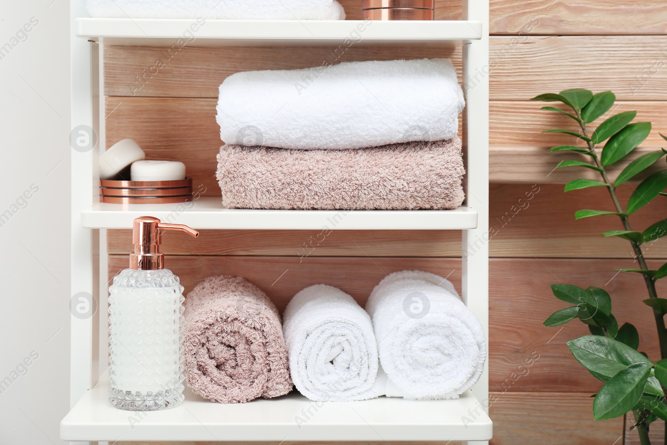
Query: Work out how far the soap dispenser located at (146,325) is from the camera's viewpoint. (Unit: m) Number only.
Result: 0.767
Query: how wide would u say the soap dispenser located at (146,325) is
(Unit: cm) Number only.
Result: 7.2
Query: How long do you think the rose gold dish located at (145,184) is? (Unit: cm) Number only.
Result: 10.0
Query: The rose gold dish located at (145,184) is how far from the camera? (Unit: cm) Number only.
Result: 84.7
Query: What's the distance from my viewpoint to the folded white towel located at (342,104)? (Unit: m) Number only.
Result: 0.789
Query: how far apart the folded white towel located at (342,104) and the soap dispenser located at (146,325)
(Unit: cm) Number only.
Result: 29.1
